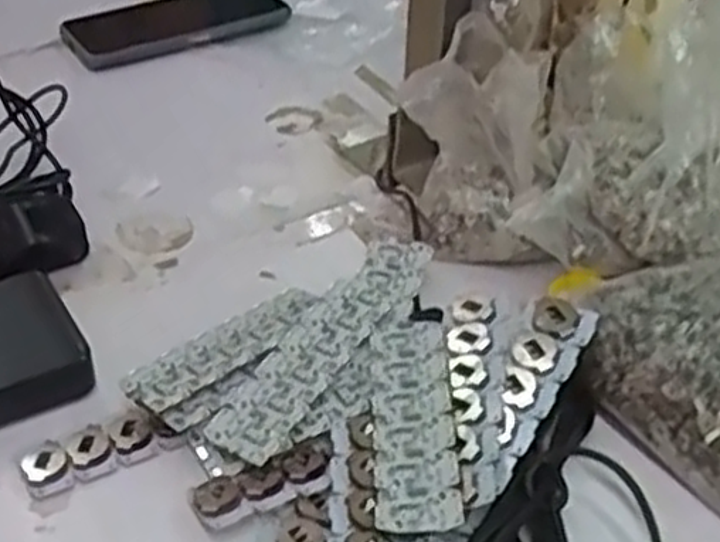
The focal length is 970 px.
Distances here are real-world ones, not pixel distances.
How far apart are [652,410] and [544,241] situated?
10.3 cm

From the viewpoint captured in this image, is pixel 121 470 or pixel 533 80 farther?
pixel 533 80

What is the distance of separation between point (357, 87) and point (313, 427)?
346mm

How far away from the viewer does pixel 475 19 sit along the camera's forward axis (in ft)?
1.57

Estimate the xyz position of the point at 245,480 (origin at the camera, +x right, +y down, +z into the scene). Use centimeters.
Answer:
(-4.3, 7.9, 35.9)

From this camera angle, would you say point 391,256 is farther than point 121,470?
Yes

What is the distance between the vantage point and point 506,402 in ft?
1.25

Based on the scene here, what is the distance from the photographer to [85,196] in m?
0.53

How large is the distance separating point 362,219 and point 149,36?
27.4cm

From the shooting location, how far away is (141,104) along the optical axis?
2.100ft

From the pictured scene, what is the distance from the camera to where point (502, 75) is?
46.5 cm

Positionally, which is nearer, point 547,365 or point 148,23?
point 547,365

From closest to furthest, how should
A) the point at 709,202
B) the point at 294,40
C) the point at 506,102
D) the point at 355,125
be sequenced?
1. the point at 709,202
2. the point at 506,102
3. the point at 355,125
4. the point at 294,40

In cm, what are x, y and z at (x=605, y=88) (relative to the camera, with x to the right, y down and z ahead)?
(11.7, -8.7, 49.1)

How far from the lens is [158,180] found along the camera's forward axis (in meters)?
0.56

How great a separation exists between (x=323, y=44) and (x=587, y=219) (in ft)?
1.01

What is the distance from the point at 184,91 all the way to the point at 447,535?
406 mm

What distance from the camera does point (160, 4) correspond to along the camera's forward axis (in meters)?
0.74

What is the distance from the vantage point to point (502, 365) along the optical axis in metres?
0.39

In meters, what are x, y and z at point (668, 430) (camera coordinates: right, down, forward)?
(0.115, 0.061, 0.380)

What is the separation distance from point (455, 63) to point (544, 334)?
161 millimetres

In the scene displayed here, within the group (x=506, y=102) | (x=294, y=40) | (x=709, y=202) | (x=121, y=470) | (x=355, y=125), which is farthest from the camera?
(x=294, y=40)

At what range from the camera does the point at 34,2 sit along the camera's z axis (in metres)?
1.02
